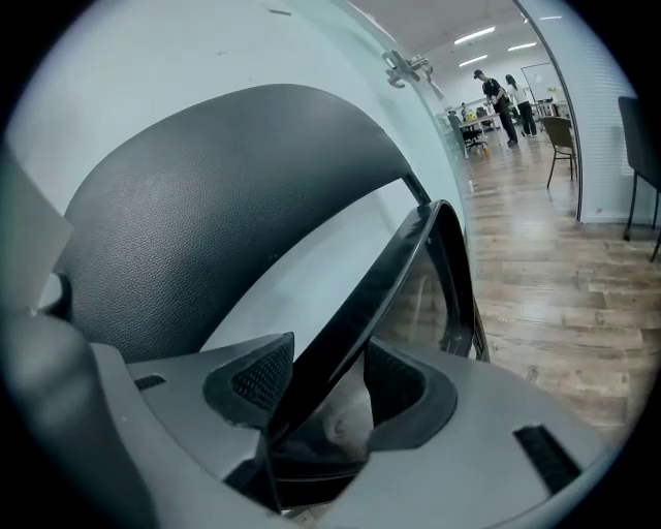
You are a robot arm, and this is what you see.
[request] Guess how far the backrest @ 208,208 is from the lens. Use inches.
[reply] 4.3 inches
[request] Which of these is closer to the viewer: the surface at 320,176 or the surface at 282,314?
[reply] the surface at 320,176
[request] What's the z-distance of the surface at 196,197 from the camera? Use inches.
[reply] 4.1 inches
